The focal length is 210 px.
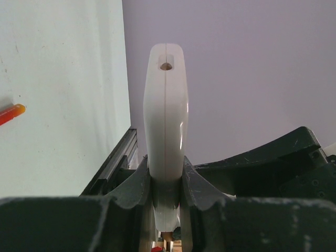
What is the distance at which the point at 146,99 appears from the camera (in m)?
0.078

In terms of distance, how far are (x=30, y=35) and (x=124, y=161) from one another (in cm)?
41.4

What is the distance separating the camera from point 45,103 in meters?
0.249

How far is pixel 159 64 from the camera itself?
0.290 ft

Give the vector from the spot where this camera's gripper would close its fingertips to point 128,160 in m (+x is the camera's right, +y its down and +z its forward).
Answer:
(-0.134, 0.090, 0.533)

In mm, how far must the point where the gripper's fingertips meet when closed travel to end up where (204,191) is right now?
69

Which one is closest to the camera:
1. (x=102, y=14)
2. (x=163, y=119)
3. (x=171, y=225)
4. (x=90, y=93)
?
(x=163, y=119)

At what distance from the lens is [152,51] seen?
0.097 m

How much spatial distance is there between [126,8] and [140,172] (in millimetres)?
728

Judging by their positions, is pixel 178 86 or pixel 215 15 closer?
pixel 178 86

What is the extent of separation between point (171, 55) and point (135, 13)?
702 millimetres

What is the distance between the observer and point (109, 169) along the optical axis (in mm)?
497

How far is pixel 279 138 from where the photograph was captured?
7.35 inches

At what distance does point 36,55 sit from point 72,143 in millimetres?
136

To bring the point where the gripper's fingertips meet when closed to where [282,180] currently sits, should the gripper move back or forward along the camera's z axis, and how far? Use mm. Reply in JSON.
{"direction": "forward", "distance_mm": 36}

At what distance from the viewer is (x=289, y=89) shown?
73.6 cm

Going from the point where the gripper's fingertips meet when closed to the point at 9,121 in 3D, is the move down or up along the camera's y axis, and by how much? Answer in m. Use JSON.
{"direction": "up", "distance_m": 0.024}

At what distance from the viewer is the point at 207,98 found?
0.756m

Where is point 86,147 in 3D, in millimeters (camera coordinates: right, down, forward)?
(-149, 36, 367)

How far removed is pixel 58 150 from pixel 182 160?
24.2 cm

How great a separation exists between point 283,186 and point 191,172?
0.122 m

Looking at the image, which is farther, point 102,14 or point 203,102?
point 203,102

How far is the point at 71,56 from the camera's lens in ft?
1.032

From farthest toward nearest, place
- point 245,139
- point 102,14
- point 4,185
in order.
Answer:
point 245,139 > point 102,14 > point 4,185

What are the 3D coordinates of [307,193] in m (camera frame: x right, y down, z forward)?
(0.112, 0.053, 0.165)

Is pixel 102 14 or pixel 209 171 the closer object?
pixel 209 171

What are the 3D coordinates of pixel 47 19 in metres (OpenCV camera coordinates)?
(-0.154, -0.134, 0.254)
